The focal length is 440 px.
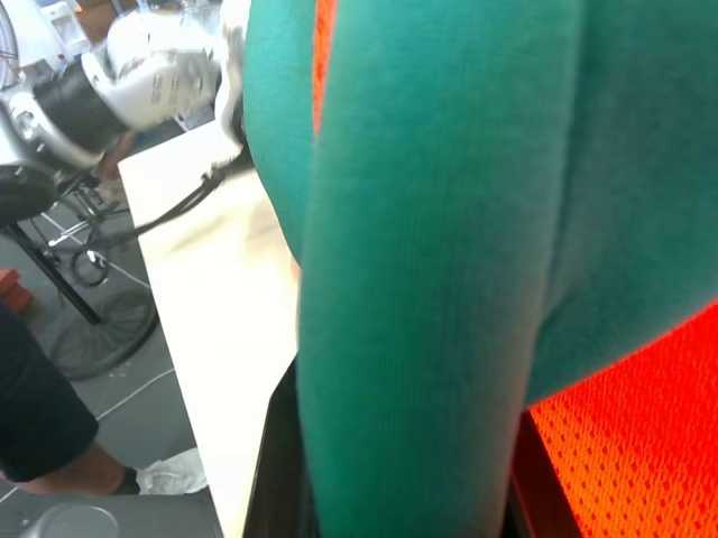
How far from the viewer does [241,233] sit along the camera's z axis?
1.220ft

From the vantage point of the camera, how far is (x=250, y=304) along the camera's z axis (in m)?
0.308

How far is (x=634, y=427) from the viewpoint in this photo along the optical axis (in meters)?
0.144

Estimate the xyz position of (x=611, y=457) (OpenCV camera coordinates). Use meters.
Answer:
(0.086, 0.063, 0.144)

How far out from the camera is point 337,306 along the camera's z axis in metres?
0.055

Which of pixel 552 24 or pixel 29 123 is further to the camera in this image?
pixel 29 123

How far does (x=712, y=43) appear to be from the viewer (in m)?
0.051

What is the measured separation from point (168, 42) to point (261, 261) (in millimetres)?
158

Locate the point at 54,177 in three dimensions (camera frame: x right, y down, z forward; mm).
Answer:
(-199, -61, 291)

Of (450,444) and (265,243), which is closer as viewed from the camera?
(450,444)

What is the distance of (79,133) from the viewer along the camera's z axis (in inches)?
11.03

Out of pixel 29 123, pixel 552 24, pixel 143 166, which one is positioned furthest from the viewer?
pixel 143 166

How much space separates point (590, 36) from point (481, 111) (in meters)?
0.017

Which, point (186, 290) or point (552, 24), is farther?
point (186, 290)

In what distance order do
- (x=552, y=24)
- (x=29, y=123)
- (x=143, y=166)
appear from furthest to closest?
(x=143, y=166) > (x=29, y=123) > (x=552, y=24)

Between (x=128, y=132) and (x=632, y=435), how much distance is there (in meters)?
0.328

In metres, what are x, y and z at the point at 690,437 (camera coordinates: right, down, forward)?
(0.104, 0.052, 0.133)

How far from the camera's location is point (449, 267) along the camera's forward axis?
0.052 meters

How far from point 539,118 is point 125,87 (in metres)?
0.288

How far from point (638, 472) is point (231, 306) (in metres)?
0.250

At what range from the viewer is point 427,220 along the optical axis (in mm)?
52

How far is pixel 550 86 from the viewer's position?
52 millimetres
